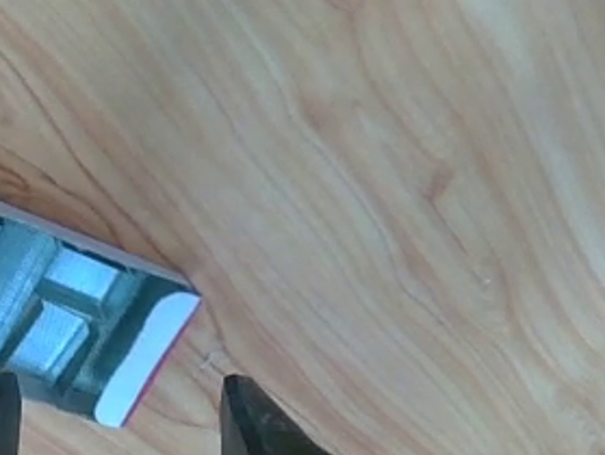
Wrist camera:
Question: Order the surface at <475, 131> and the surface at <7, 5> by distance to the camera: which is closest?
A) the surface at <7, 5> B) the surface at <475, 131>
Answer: A)

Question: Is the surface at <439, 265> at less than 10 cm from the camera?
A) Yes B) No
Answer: B)

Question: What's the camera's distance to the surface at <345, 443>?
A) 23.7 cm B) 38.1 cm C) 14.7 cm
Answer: A)

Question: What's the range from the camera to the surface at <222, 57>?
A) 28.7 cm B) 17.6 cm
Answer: B)

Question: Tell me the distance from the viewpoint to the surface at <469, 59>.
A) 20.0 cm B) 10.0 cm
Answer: A)

